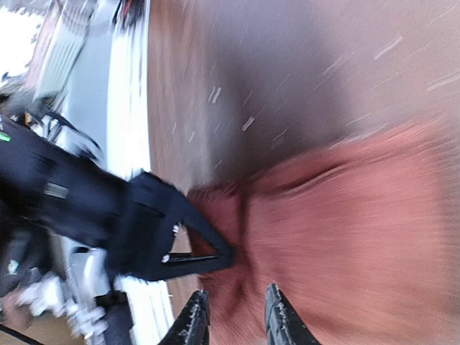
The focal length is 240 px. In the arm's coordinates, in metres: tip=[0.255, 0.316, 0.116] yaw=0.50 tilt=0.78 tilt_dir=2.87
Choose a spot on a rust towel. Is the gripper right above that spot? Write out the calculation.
Rust towel: pixel (347, 224)
Where the gripper would land: (311, 252)
Error right in the picture ≈ 0.028 m
Error up in the picture ≈ 0.022 m
Picture right, in the arm's axes = (cos(yaw), sin(yaw)) = (cos(0.50), sin(0.50)) = (0.878, 0.479)
Picture up, in the arm's axes = (-sin(yaw), cos(yaw)) = (-0.479, 0.878)
Move = error right × picture right + error up × picture up = 0.028 × (0.878, 0.479) + 0.022 × (-0.479, 0.878) = (0.014, 0.033) m
New position = tip + move = (0.255, 0.316) + (0.014, 0.033) = (0.269, 0.349) m
Distance to move = √(0.014² + 0.033²) = 0.036 m
Lined up (within 0.02 m)? 0.036 ≥ 0.02, so no
